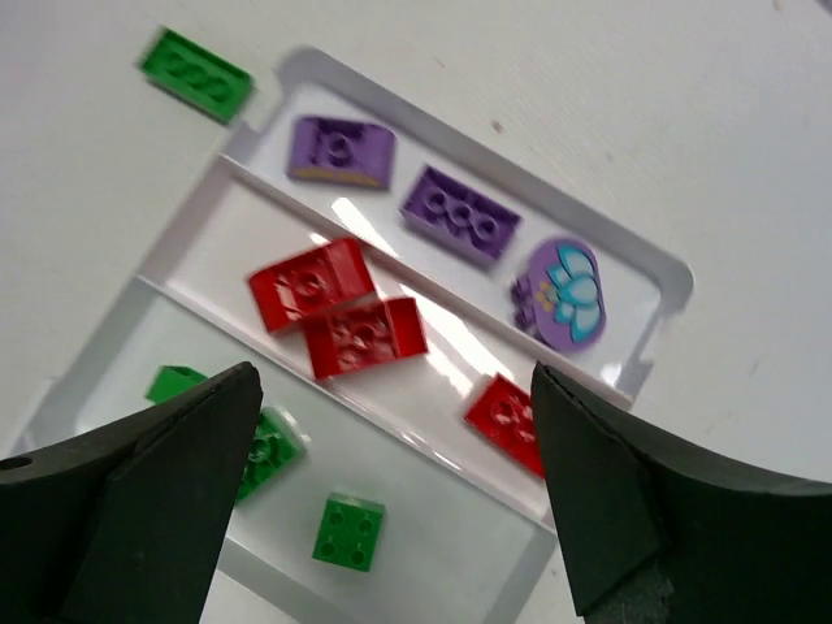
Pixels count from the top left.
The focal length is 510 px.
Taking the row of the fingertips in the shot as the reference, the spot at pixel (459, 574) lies below it.
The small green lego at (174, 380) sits 17 cm from the gripper's fingertips.
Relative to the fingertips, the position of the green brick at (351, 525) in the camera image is lower.
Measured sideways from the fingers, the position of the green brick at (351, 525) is 3 cm left.
